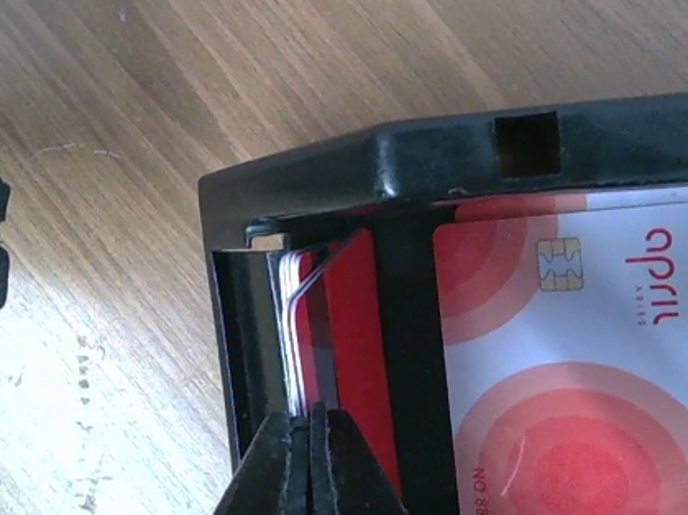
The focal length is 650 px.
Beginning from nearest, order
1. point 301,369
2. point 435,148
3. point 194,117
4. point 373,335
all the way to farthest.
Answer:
point 435,148
point 301,369
point 373,335
point 194,117

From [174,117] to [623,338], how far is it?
113 mm

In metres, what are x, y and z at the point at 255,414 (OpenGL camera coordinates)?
(-0.017, -0.030, -0.125)

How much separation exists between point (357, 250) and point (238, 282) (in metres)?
0.024

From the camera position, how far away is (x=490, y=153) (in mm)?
73

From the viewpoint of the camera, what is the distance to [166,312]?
0.162 m

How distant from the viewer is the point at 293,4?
0.150 m

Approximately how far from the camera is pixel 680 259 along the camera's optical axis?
0.131 m

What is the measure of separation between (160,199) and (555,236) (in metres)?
0.094

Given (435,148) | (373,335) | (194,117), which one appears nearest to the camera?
(435,148)

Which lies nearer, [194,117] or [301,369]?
[301,369]

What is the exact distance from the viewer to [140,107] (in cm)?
15.7

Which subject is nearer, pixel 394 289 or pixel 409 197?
pixel 409 197

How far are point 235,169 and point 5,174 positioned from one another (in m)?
0.090

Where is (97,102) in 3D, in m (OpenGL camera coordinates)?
(-0.063, 0.040, -0.159)

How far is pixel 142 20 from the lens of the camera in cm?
15.5

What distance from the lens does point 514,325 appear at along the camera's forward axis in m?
0.136

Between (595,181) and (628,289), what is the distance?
0.069 meters

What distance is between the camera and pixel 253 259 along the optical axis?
11.5 centimetres

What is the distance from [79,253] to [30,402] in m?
0.043

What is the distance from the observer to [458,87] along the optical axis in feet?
0.486

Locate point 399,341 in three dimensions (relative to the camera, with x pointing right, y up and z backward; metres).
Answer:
(0.012, -0.018, -0.142)

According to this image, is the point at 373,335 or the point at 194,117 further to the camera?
the point at 194,117
